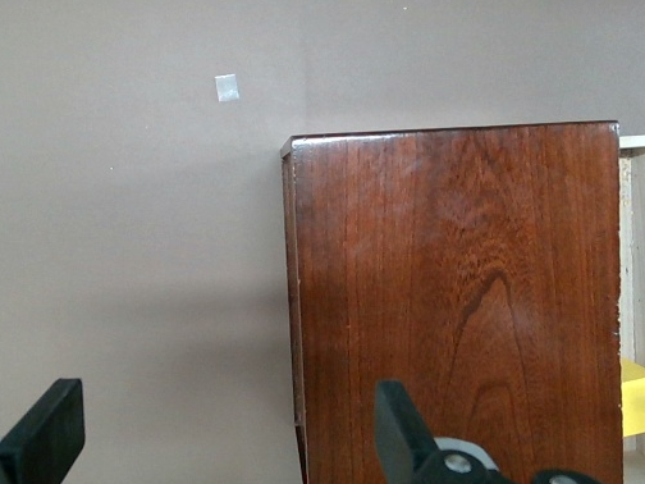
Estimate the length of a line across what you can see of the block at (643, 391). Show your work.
Real size ≈ 5.7 cm
Opposite edges: (643, 366), (643, 433)
Size in the image = 433 − 366 = 67 px
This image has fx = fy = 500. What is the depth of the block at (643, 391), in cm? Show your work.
Distance = focal length × real size ÷ size in the image = 500 × 5.7 ÷ 67 = 42.5 cm
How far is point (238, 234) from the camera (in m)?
0.593
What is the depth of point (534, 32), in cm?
58.2
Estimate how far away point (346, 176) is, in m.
0.381
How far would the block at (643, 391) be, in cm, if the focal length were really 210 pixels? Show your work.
Distance = focal length × real size ÷ size in the image = 210 × 5.7 ÷ 67 = 17.9 cm
